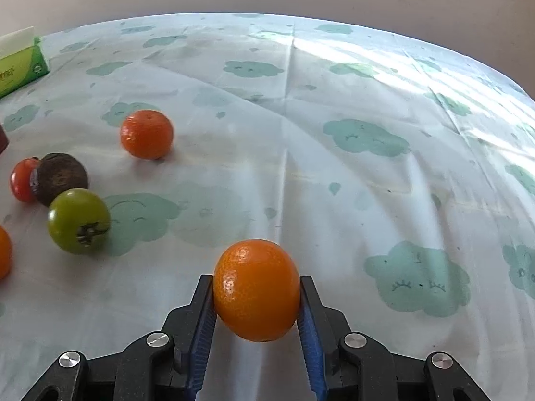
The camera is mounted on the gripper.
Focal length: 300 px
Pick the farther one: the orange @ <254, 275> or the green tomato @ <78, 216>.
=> the green tomato
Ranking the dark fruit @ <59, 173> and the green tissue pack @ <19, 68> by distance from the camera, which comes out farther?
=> the green tissue pack
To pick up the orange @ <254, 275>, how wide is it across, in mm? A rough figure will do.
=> 31 millimetres
